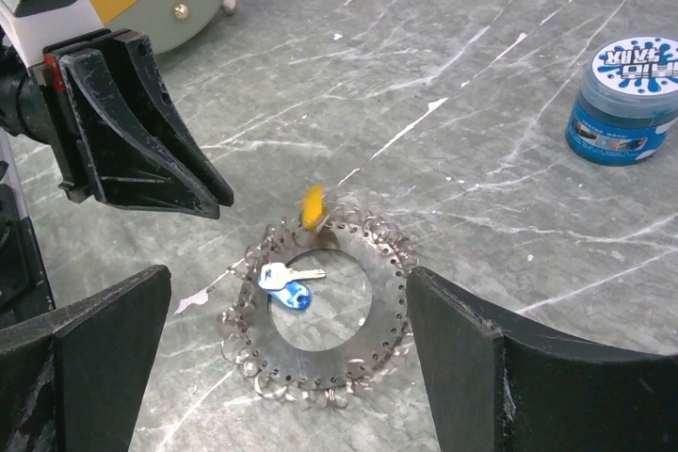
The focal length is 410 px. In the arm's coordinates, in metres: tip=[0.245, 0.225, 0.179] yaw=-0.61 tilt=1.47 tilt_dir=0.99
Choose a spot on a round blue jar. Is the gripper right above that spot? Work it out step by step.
Round blue jar: pixel (636, 89)
Spot straight below the gripper: (368, 382)
Offset right in the image ≈ 0.200 m
Offset up in the image ≈ 0.153 m
Image right, in the arm's axes = (cos(yaw), sin(yaw)) = (cos(-0.61), sin(-0.61)) = (0.820, -0.573)
Image up, in the arm's axes = (-sin(yaw), cos(yaw)) = (0.573, 0.820)
Move = offset right × image right + offset up × image up = 0.200 × (0.820, -0.573) + 0.153 × (0.573, 0.820) = (0.252, 0.011) m
Target = tip + move = (0.245, 0.225) + (0.252, 0.011) = (0.497, 0.236) m
Length of the move = √(0.252² + 0.011²) = 0.252 m
Lined up (within 0.02 m)? 0.252 ≥ 0.02, so no
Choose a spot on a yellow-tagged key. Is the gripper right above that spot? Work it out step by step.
Yellow-tagged key: pixel (314, 195)
Spot straight below the gripper: (368, 382)
Offset right in the image ≈ -0.030 m
Offset up in the image ≈ 0.151 m
Image right, in the arm's axes = (cos(yaw), sin(yaw)) = (cos(-0.61), sin(-0.61)) = (0.820, -0.573)
Image up, in the arm's axes = (-sin(yaw), cos(yaw)) = (0.573, 0.820)
Move = offset right × image right + offset up × image up = -0.030 × (0.820, -0.573) + 0.151 × (0.573, 0.820) = (0.062, 0.141) m
Target = tip + move = (0.245, 0.225) + (0.062, 0.141) = (0.307, 0.366) m
Length of the move = √(0.062² + 0.141²) = 0.154 m
Lined up (within 0.02 m)? 0.154 ≥ 0.02, so no
